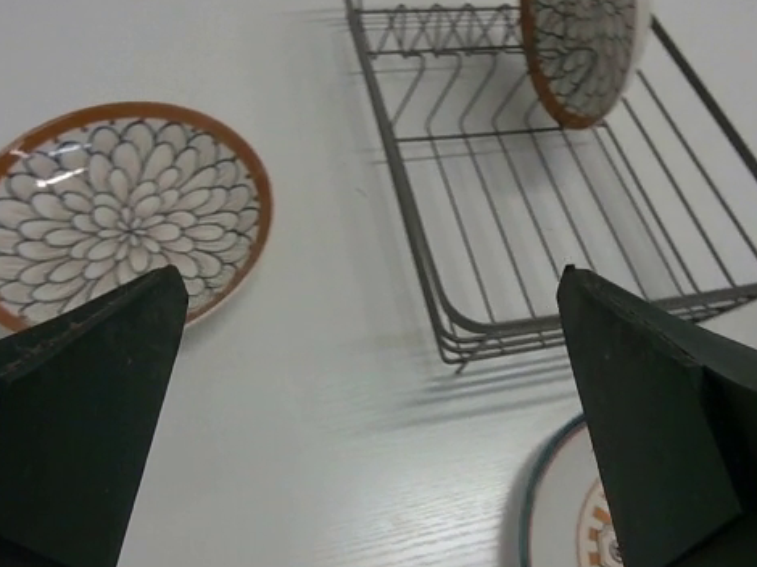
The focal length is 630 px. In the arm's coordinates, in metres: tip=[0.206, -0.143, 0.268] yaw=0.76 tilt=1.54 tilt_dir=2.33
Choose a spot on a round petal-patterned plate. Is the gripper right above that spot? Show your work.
Round petal-patterned plate: at (113, 192)
Spot straight below the gripper: (311, 529)
Gap right in the picture: about -0.166 m
Gap up in the picture: about 0.222 m
Picture right, in the arm's axes = (cos(yaw), sin(yaw)) = (cos(0.76), sin(0.76)) = (0.725, 0.689)
Picture up, in the arm's axes = (-sin(yaw), cos(yaw)) = (-0.689, 0.725)
Move = gap right * picture right + gap up * picture up = -0.166 * (0.725, 0.689) + 0.222 * (-0.689, 0.725) = (-0.273, 0.047) m
New position = tip + move = (0.206, -0.143) + (-0.273, 0.047) = (-0.067, -0.096) m
Length of the move = sqrt((-0.273)^2 + 0.047^2) = 0.277 m
Lined up (within 0.02 m)? 0.277 >= 0.02, so no
